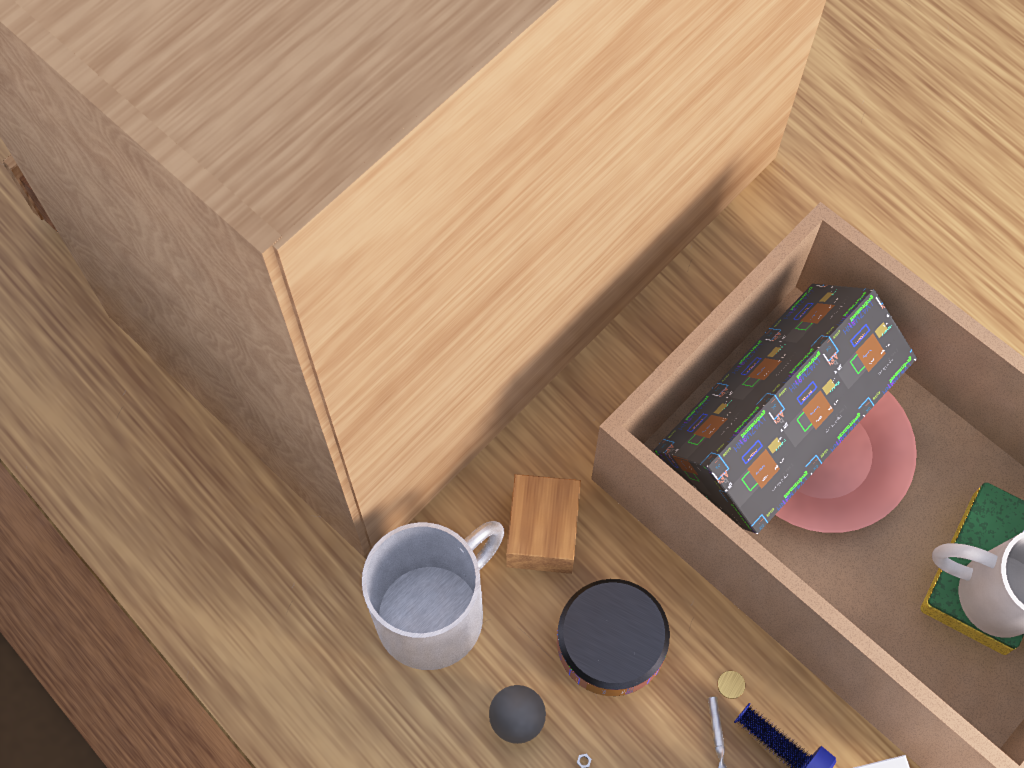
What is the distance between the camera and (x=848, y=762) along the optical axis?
1085 millimetres

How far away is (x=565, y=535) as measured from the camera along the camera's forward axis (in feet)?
3.64

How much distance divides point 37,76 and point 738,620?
0.67 m

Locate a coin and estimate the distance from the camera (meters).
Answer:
(731, 684), 1.105 meters

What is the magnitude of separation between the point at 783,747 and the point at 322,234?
58.2 cm

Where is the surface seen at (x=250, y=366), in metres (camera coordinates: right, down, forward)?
(-0.164, -0.011, 0.901)

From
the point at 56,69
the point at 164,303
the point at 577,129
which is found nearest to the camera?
the point at 56,69

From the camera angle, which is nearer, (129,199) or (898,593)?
(129,199)

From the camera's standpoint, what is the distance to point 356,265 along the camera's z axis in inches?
29.44

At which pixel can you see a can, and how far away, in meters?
(612, 637), 1.086 meters

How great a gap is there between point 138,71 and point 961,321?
66.1 centimetres

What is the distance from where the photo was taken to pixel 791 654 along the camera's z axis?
1.12 m

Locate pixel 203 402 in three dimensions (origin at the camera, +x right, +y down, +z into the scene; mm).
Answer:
(-253, 15, 1180)

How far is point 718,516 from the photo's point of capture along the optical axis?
1034 millimetres

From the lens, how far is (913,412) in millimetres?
1191

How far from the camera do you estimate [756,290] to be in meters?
1.11

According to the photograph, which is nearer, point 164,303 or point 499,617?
point 164,303

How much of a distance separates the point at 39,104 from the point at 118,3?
0.337 feet

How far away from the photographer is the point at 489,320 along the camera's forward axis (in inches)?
38.35
